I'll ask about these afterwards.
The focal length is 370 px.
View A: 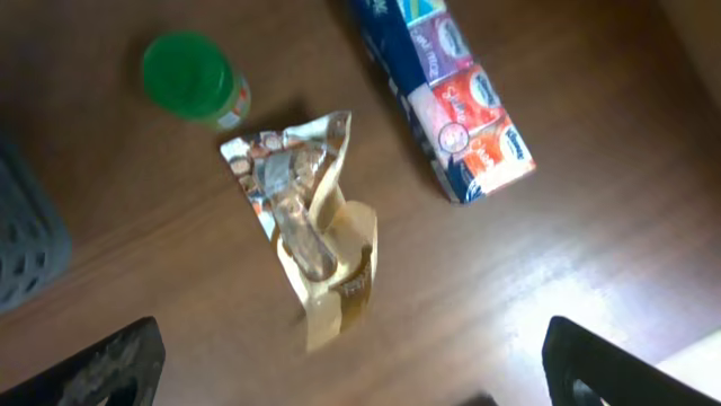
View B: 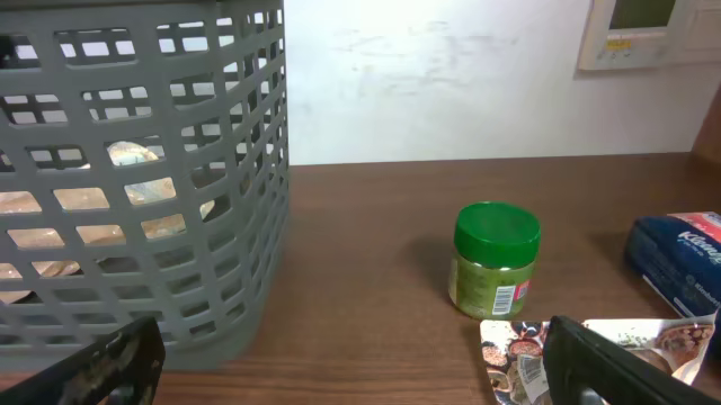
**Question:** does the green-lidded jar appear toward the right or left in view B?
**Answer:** right

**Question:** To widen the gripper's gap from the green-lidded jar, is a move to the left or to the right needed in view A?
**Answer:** right

